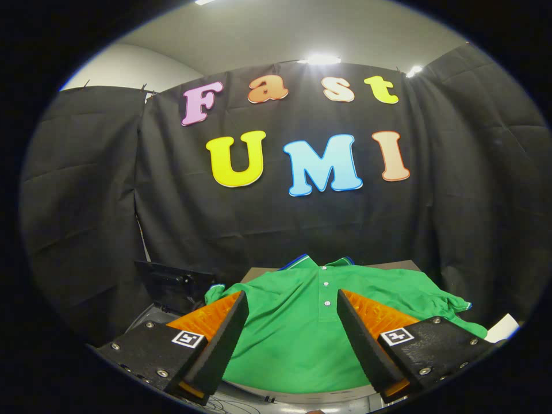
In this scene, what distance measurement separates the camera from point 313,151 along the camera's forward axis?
2.862 feet

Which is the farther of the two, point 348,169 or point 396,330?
point 348,169

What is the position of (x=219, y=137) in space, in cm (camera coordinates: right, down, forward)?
(-31.8, -43.9, 94.0)

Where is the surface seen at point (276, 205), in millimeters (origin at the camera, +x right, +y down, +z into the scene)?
(4, -8, 927)

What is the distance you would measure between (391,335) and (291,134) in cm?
96.9

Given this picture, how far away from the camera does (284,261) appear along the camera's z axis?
933 mm

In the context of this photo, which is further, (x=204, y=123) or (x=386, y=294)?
(x=204, y=123)

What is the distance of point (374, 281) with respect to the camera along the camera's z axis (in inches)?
10.06

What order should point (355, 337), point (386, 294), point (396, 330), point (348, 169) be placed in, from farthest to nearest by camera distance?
point (348, 169) → point (386, 294) → point (355, 337) → point (396, 330)

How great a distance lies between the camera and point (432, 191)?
0.708 meters

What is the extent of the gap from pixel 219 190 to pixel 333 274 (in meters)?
0.802

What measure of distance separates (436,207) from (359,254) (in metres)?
0.494

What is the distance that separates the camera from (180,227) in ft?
3.078

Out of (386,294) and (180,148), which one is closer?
(386,294)

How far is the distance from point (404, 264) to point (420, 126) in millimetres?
891

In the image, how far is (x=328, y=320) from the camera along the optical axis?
198 millimetres

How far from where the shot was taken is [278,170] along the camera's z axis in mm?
919

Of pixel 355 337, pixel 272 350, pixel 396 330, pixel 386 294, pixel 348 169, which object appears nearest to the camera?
pixel 396 330

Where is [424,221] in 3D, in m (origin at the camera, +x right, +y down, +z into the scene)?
(0.762, 0.079, 0.750)

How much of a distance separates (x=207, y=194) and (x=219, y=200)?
0.083 metres

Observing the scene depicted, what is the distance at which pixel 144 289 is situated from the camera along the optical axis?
19.56 inches

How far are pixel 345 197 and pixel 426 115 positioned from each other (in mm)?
740

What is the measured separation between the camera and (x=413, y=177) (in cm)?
76.4
